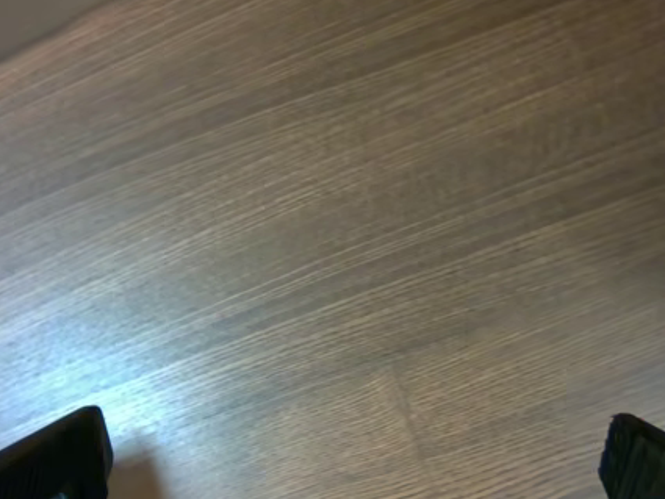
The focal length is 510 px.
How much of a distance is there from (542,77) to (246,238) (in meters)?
0.20

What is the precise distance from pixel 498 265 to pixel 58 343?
0.907 feet

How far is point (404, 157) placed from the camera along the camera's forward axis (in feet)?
0.97

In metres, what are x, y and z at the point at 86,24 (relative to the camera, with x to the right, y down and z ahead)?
(-0.163, -0.150, 0.346)

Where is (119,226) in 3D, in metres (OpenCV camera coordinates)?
(-0.134, -0.015, 0.330)

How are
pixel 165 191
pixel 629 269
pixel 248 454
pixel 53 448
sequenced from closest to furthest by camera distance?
1. pixel 53 448
2. pixel 629 269
3. pixel 248 454
4. pixel 165 191

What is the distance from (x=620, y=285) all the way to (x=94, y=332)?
12.37 inches

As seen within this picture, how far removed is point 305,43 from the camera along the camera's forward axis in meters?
0.32

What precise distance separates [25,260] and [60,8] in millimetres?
166

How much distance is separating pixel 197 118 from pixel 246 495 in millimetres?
231

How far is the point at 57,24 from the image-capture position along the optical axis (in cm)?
34.8

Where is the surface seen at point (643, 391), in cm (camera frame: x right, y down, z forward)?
(16.8, 7.7, 26.2)

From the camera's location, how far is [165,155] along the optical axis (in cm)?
32.7

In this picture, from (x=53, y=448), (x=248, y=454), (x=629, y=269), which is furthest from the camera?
(x=248, y=454)

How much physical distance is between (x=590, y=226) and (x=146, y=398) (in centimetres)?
28.1

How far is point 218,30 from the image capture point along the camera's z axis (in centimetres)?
32.7

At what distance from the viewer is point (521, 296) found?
0.28 metres

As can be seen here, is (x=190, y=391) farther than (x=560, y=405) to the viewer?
Yes

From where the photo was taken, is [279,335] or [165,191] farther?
[165,191]

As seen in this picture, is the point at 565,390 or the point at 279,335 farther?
the point at 279,335

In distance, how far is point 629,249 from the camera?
0.27 m

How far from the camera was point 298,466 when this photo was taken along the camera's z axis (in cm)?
29.6

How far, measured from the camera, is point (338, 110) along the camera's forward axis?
1.008 feet
